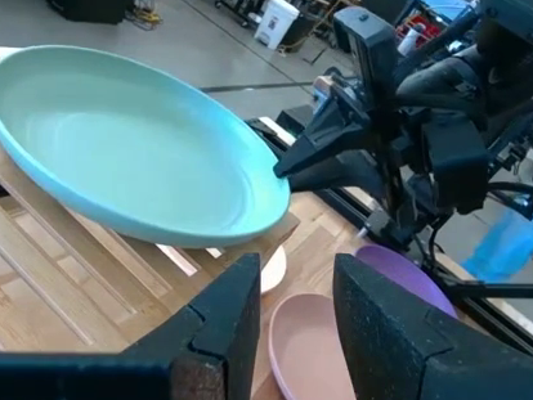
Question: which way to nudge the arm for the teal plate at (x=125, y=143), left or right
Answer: left

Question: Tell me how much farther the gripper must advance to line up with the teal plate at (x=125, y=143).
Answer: 18.5 centimetres

